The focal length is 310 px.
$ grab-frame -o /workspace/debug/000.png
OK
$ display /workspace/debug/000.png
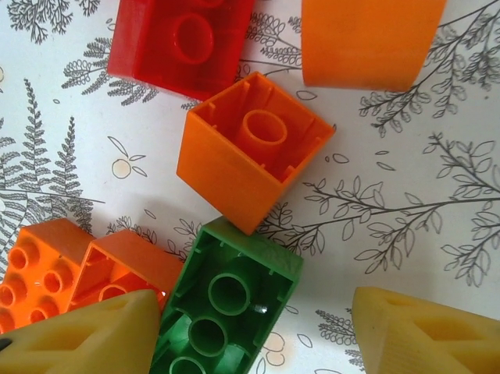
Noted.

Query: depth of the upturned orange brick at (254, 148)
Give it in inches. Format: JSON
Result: {"answer_in": 3.3}
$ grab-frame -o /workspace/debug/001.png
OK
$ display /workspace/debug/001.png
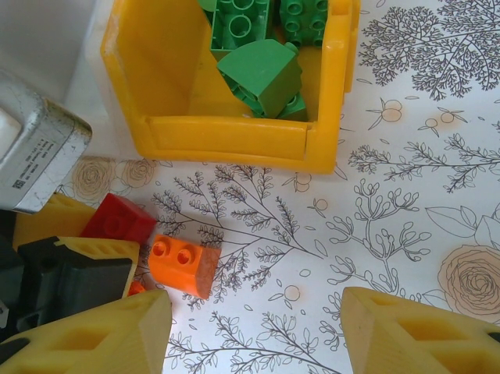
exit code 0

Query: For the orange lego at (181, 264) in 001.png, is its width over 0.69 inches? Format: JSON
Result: {"answer": true}
